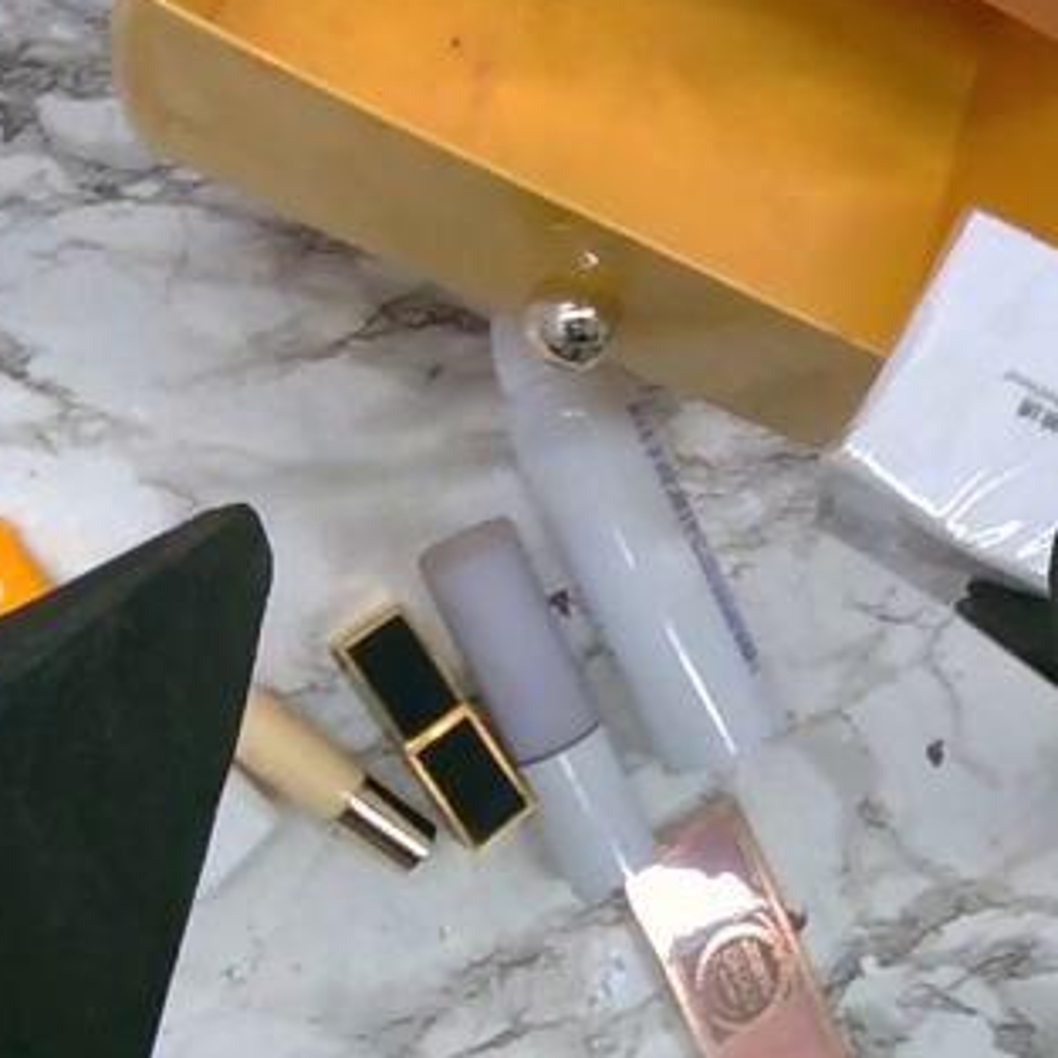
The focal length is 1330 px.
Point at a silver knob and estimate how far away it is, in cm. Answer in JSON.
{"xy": [566, 326], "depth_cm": 30.4}
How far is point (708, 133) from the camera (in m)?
0.38
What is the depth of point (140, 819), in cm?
11.6
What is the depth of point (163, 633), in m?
0.12
